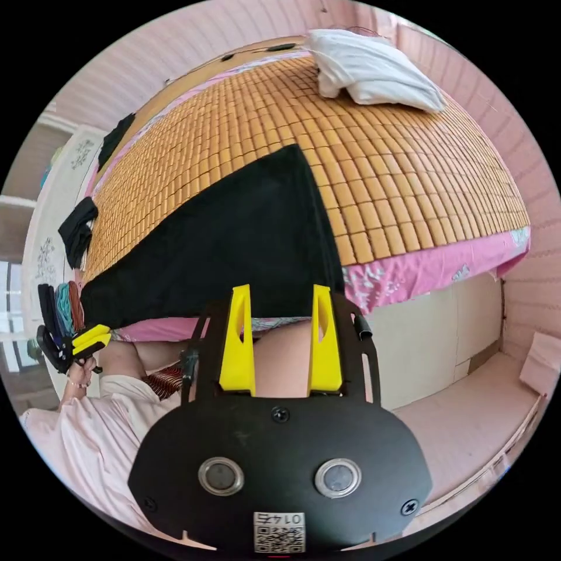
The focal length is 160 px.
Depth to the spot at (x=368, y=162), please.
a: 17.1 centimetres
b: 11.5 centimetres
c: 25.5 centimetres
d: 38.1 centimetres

a

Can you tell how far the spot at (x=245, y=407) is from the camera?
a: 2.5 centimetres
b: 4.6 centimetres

b

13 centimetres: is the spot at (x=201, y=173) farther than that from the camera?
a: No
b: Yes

b

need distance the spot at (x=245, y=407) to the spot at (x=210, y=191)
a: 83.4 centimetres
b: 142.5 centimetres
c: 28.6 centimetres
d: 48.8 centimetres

c

